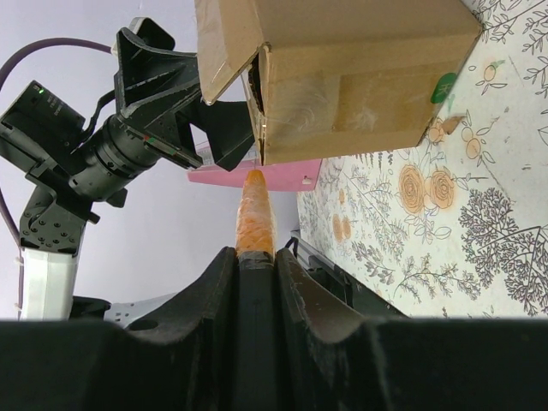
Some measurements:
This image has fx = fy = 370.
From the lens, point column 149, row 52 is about 0.288 meters away.
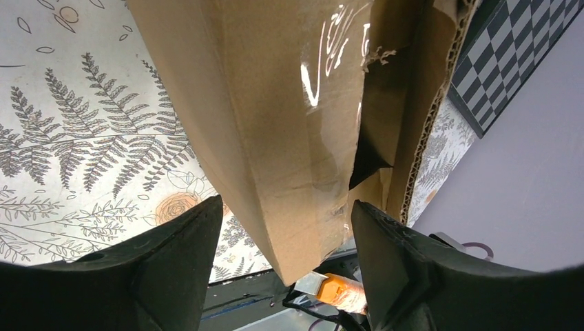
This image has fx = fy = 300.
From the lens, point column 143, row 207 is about 0.235 meters away.
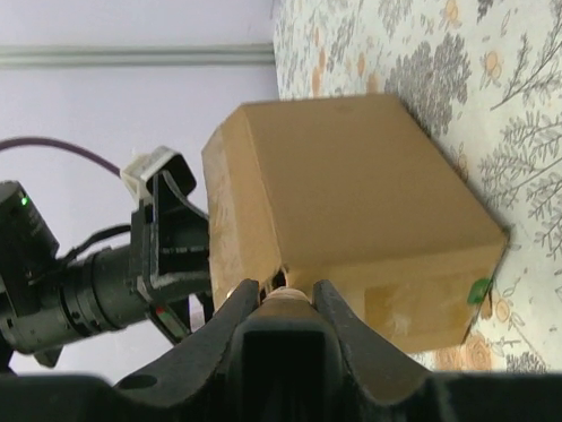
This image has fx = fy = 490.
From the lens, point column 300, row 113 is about 0.352 meters away.
